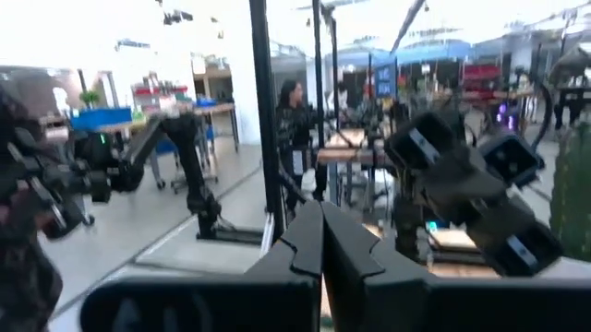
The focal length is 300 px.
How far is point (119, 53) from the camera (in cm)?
473.4
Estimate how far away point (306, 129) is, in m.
2.436
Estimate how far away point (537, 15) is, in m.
4.664
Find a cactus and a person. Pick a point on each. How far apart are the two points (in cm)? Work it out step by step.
Cactus: pixel (575, 184), depth ≈ 51.0 cm
Person: pixel (295, 124), depth ≈ 233.9 cm
Difference across the image ≈ 58.9 cm
Depth difference = 233.9 − 51.0 = 182.9 cm
Total distance = √(difference across the image² + depth difference²) = √(58.9² + 182.9²) = 192.1 cm
